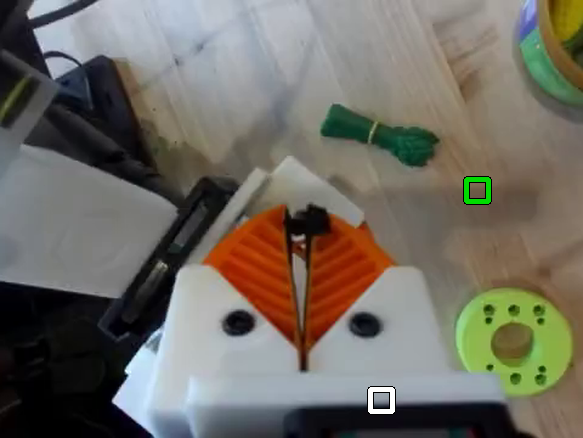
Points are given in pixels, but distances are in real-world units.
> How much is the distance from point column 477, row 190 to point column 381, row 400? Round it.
about 34 centimetres
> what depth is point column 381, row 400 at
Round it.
about 10 centimetres
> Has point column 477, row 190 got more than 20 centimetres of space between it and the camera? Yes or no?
yes
